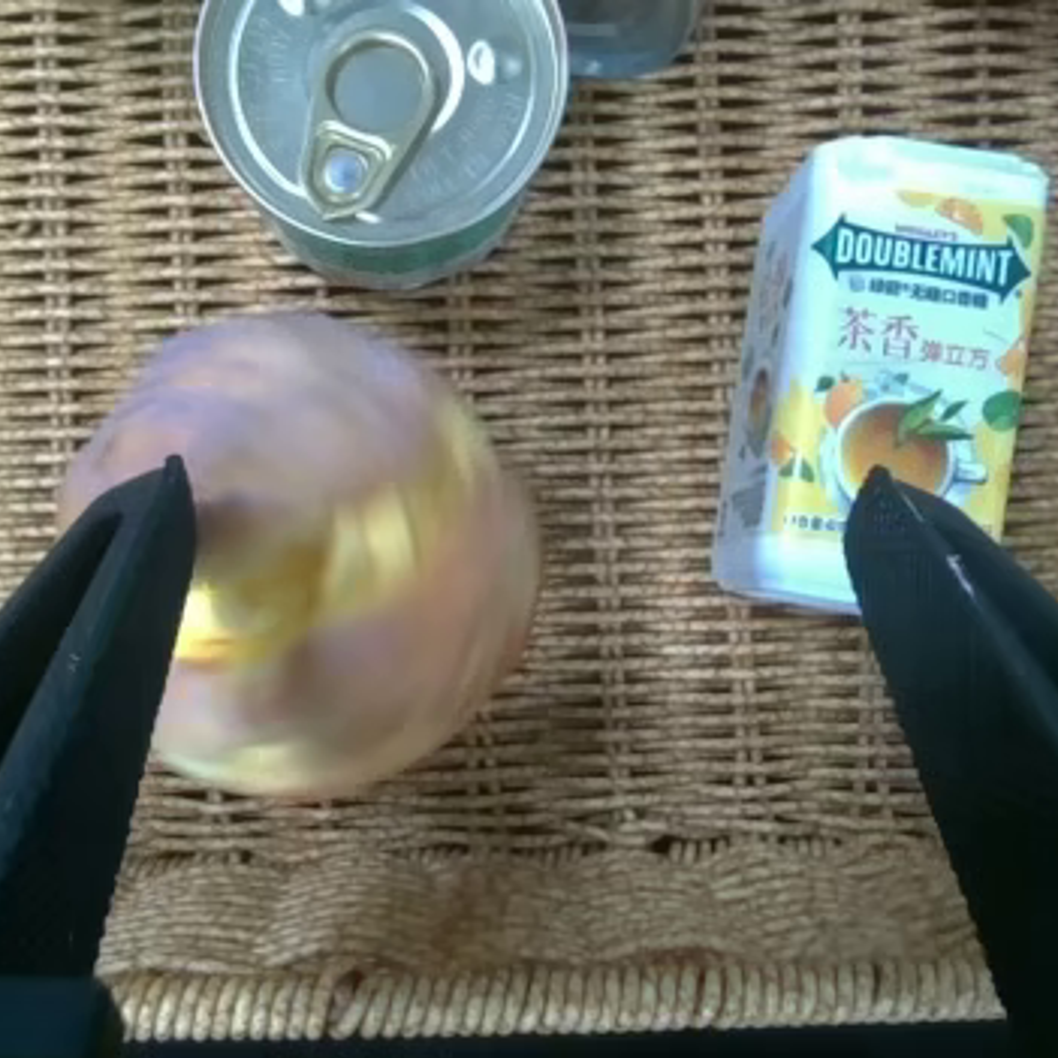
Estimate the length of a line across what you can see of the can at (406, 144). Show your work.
Physical size ≈ 5.8 cm
Edge pixels: (218, 144), (547, 144)
Apparent size = 547 − 218 = 329 px
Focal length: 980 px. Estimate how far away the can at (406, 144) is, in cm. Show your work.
Distance = focal length × physical size ÷ apparent size = 980 × 5.8 ÷ 329 = 17.3 cm
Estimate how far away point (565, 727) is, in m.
0.21
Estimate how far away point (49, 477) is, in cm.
20.9
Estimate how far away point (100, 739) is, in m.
0.10
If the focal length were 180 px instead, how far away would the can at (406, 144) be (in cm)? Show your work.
Distance = focal length × physical size ÷ apparent size = 180 × 5.8 ÷ 329 = 3.2 cm
